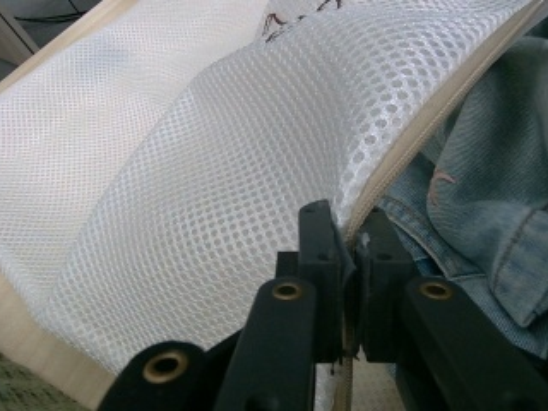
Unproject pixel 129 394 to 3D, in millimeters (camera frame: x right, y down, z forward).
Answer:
(-20, 27, 54)

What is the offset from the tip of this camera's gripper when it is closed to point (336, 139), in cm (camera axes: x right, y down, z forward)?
(0.2, -3.0, 2.0)

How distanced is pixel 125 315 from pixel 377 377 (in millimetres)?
130

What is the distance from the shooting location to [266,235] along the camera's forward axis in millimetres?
160

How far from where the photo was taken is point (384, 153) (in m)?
0.106

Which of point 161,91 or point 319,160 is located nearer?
point 319,160

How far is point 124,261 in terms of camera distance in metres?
0.204

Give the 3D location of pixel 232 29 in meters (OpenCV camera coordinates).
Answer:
(-0.039, -0.165, 0.353)

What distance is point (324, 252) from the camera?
82 millimetres

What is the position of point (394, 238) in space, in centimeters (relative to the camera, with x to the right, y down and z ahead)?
(2.9, 0.8, 8.6)

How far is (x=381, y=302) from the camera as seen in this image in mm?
77

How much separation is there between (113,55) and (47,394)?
0.285 meters

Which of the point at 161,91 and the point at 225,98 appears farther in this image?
the point at 161,91

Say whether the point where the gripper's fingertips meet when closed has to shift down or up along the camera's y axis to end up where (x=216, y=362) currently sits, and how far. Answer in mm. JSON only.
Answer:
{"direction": "down", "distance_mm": 20}

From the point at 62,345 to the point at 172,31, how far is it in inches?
11.27

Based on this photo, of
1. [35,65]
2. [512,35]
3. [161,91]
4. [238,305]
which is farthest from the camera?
[35,65]

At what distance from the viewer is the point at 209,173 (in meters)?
0.191

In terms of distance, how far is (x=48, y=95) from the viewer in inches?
13.27

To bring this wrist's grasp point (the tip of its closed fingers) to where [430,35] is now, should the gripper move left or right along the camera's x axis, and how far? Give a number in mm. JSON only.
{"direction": "right", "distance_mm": 32}

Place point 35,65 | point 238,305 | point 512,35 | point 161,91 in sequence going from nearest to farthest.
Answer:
point 512,35, point 238,305, point 161,91, point 35,65

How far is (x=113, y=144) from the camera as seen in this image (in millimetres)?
294

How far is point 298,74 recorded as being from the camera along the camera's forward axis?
0.563 feet

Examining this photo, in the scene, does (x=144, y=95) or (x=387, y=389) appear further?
(x=144, y=95)

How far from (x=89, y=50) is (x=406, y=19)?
1.081 ft

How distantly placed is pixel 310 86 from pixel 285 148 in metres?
0.029

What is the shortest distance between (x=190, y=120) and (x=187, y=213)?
60 millimetres

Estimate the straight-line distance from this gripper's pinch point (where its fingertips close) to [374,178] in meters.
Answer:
0.017
